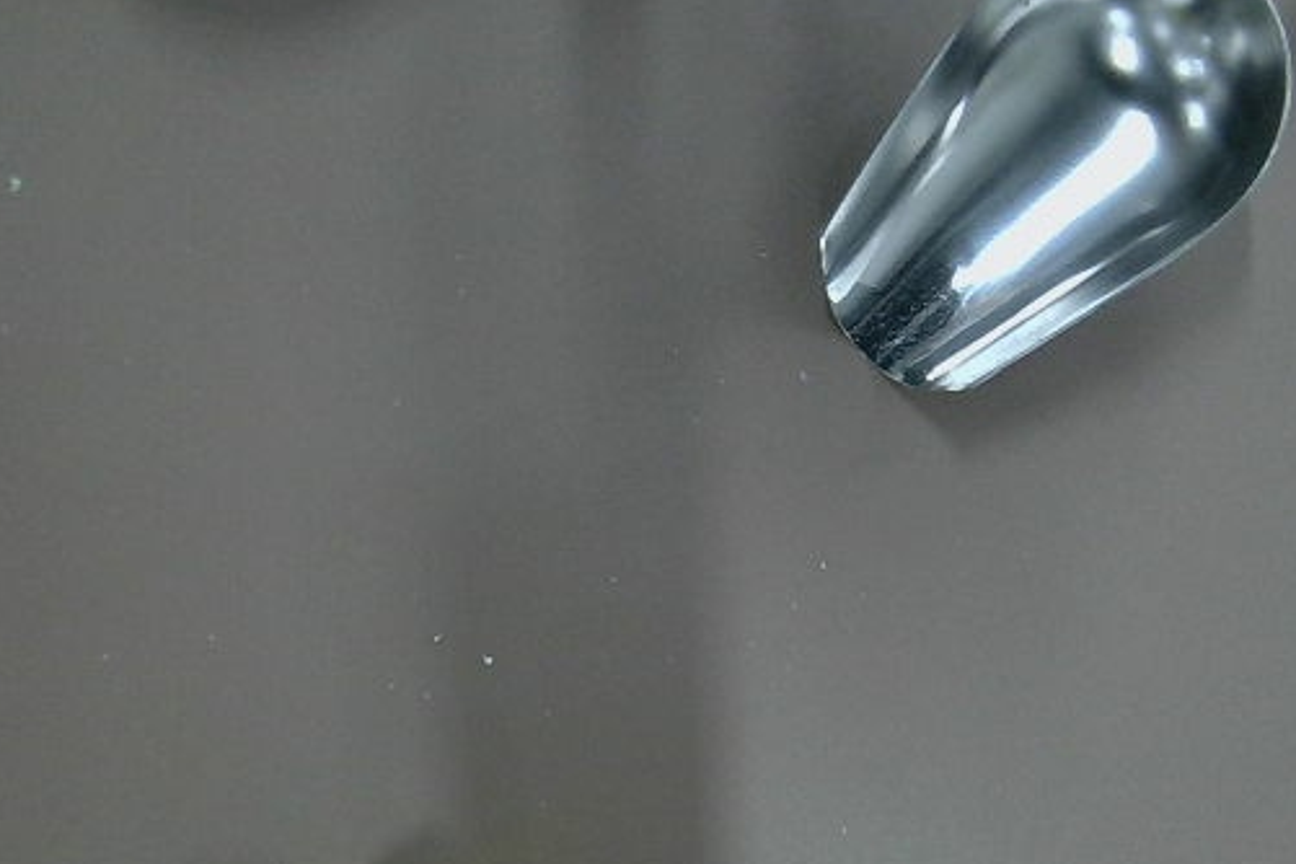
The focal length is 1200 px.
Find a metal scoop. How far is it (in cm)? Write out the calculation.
Location: (1098, 117)
Edge pixels: (965, 25), (1198, 237)
Size in the image = √((1198 − 965)² + (237 − 25)²) = 315 px
Actual size ≈ 9.4 cm
Depth = focal length × actual size / size in the image = 1200 × 9.4 / 315 = 35.8 cm
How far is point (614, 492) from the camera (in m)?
0.402
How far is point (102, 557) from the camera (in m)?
0.426
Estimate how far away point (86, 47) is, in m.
0.430
